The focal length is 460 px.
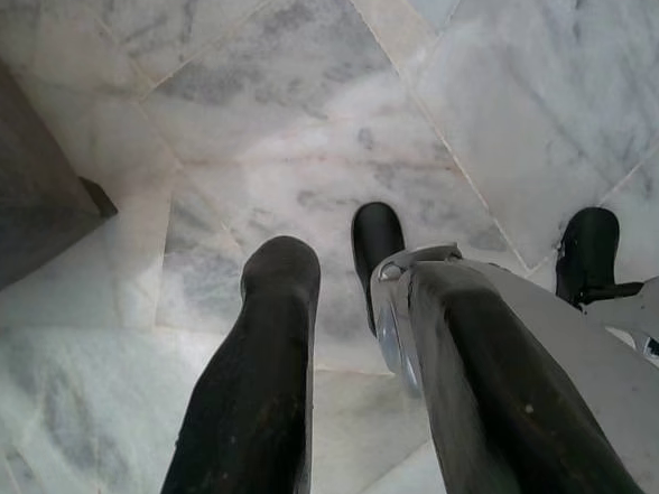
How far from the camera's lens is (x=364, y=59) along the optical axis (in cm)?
59.0

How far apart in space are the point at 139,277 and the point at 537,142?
57.5 centimetres

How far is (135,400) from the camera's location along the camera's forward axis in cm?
66.6

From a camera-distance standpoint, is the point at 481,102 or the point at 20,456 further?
the point at 20,456

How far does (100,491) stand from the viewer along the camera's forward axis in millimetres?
688

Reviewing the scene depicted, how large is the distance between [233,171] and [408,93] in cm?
25.5

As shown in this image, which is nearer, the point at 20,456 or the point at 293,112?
the point at 293,112

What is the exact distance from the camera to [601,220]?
594 millimetres

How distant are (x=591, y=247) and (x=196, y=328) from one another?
545mm

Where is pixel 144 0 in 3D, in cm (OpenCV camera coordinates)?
(-24.2, -32.2, 59.0)

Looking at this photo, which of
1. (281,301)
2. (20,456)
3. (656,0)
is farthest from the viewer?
(20,456)

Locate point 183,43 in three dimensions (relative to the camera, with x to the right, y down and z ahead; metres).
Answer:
(-0.192, -0.268, 0.595)

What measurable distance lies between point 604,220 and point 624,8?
0.890 feet

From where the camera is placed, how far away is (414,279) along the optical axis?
3.91 inches

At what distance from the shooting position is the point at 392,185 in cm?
61.2

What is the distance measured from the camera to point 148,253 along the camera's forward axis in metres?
0.64

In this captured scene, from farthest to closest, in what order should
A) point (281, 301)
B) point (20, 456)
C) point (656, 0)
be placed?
point (20, 456) > point (656, 0) > point (281, 301)

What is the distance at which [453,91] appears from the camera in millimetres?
594

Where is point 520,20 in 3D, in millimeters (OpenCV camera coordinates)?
(247, -292, 580)

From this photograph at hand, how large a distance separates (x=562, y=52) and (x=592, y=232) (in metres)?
0.24

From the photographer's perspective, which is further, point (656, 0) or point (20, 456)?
point (20, 456)

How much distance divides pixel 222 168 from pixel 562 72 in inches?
18.34

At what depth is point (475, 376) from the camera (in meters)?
0.06
